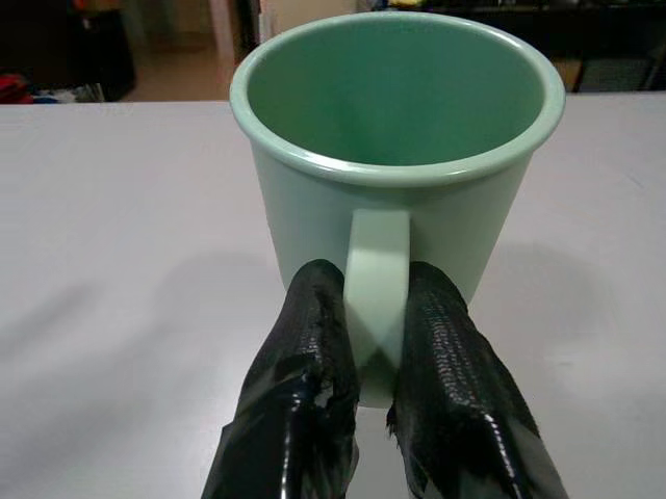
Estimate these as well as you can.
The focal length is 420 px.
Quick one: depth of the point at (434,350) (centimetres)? Approximately 6.4 cm.
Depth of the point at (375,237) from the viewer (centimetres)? Maybe 8.3 cm.
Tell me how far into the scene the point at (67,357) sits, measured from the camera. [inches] It's 8.7 in away.
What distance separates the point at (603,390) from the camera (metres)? Looks like 0.208 m.
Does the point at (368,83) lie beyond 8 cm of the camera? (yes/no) yes
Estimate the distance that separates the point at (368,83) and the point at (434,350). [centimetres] About 11.0 cm.
